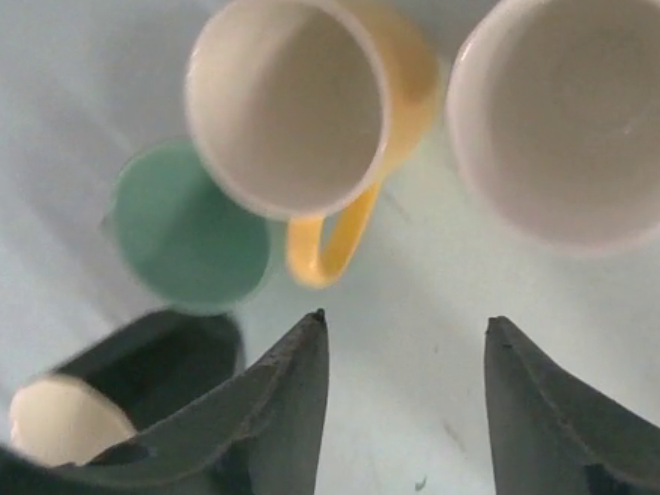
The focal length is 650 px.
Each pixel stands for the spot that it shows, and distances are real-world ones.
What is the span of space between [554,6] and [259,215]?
0.191 metres

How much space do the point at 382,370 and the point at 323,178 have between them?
6.41 inches

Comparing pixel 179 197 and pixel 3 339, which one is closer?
pixel 179 197

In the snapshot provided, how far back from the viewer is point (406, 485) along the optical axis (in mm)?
402

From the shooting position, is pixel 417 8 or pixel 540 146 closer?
pixel 540 146

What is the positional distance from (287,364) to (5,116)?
15.57 inches

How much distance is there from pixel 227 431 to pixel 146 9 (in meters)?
0.333

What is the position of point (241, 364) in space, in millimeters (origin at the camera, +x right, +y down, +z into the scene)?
(-52, 72, 404)

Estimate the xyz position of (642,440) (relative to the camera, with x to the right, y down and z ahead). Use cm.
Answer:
(3.8, 2.3, 7.4)

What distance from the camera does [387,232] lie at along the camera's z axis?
0.350m

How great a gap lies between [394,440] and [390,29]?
0.250 meters

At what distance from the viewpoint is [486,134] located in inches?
8.07

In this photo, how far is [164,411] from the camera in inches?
13.07

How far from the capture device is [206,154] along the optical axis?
0.833ft

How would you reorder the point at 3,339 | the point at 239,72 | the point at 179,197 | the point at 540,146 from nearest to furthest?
1. the point at 540,146
2. the point at 239,72
3. the point at 179,197
4. the point at 3,339

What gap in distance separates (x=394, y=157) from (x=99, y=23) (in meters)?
0.226

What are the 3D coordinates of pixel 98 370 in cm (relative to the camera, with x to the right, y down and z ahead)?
(-10.9, 5.9, 32.5)

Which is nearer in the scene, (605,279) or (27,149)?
(605,279)

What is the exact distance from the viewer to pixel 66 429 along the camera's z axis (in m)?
0.335

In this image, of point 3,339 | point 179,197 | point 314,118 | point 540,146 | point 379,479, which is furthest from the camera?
point 3,339

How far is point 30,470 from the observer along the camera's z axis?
38 mm

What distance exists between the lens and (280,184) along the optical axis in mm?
255

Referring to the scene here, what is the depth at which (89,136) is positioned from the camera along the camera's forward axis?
16.33 inches
